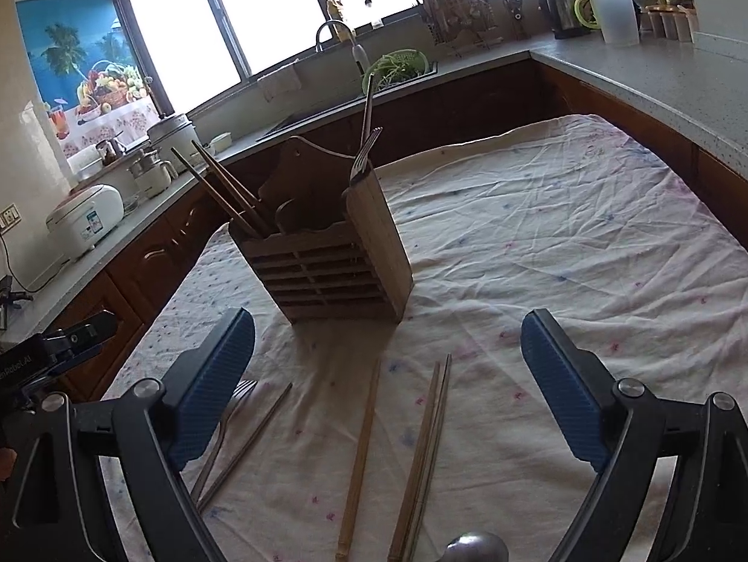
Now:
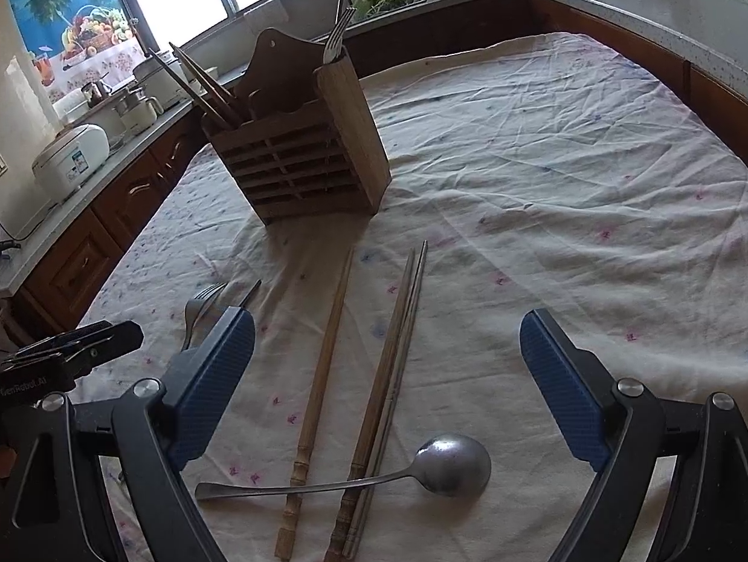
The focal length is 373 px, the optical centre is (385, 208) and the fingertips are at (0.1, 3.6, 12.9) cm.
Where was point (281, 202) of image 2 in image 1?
[308, 306]
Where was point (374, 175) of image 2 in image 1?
[398, 287]
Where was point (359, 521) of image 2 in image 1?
out of view
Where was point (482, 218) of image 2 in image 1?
[502, 331]
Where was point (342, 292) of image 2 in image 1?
[372, 401]
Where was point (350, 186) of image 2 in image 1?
[376, 297]
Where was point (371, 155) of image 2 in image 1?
[396, 267]
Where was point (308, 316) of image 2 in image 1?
[340, 423]
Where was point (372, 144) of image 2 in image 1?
[397, 257]
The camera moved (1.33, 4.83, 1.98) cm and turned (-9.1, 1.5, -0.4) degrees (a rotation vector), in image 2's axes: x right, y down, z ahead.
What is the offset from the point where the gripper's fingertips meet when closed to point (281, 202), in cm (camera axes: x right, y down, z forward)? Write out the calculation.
Match in image 1: (308, 306)
Lens distortion: too large to triangulate
Estimated depth: about 37.2 cm
Right of the camera: about -10.6 cm
Down from the camera: about -0.6 cm
Offset = (right, down, depth) - fingertips = (-10.6, -0.6, 37.2) - (0.1, 3.6, 12.9) = (-10.7, -4.2, 24.3) cm
Between the fingers? no
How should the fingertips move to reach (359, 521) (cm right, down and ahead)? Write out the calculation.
Match in image 1: out of view, so can't triangulate
Estimated depth: about 13.4 cm
Right of the camera: about -1.3 cm
Down from the camera: about 15.3 cm
Offset = (right, down, depth) - fingertips = (-1.3, 15.3, 13.4) - (0.1, 3.6, 12.9) = (-1.4, 11.7, 0.5) cm
Between the fingers? no
